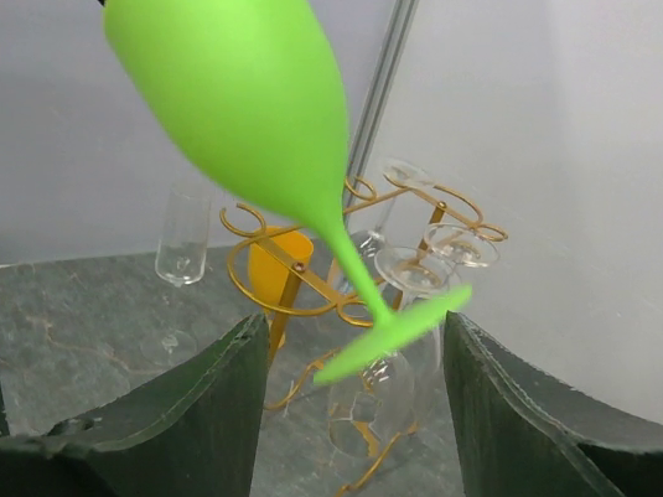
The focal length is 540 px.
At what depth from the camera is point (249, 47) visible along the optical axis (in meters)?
0.195

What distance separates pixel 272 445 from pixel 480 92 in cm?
65.9

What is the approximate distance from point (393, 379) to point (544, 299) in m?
0.500

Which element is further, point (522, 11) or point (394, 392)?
point (522, 11)

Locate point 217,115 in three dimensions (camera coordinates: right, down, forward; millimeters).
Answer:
(-41, -49, 200)

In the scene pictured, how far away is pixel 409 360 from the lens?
45.3cm

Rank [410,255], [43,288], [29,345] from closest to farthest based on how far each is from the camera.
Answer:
[410,255] → [29,345] → [43,288]

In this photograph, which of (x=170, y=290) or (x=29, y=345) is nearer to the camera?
(x=29, y=345)

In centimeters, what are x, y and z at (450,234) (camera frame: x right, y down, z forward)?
(10.9, -1.2, 48.1)

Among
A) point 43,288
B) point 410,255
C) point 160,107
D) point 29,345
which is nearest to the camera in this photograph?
point 160,107

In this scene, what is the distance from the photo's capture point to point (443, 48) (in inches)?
38.09

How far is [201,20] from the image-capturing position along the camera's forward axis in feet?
0.637

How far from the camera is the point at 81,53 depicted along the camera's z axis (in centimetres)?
77.4

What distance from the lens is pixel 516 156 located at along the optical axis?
0.864 meters

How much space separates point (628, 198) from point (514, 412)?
76.0 cm

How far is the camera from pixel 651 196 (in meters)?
0.701

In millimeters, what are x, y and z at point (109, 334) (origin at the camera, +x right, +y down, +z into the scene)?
(-299, 116, 738)

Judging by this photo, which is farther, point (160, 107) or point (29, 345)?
point (29, 345)

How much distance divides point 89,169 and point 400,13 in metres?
0.620

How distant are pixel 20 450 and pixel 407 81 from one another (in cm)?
107.3

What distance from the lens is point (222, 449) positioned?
0.099 m

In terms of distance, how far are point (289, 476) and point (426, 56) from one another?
766 mm

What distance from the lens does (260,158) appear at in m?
0.204
